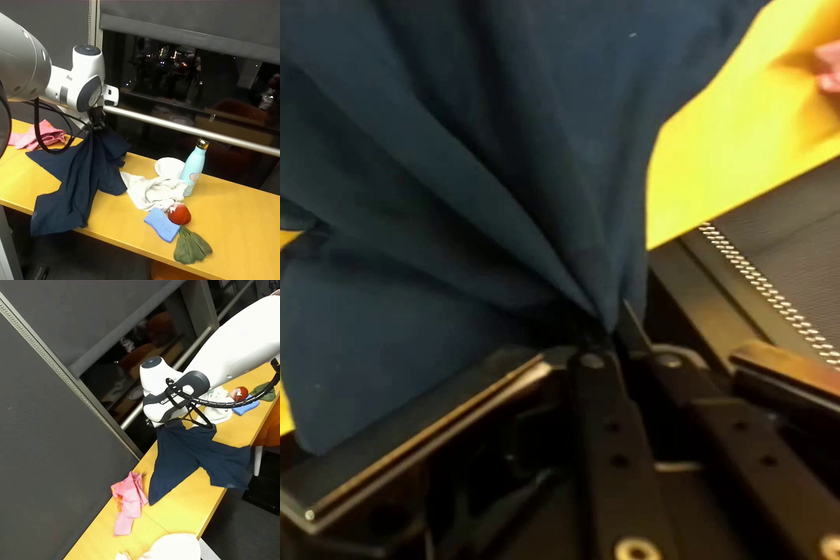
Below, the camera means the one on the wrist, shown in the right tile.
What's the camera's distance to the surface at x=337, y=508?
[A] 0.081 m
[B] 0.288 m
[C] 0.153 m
A
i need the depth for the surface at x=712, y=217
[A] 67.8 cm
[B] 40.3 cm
B
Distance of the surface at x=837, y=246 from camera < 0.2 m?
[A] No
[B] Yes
A
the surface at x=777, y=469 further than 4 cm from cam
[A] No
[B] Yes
B
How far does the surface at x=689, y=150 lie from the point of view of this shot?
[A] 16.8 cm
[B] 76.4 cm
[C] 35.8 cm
C
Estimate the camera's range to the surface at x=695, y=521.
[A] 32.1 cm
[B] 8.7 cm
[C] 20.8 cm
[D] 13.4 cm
B
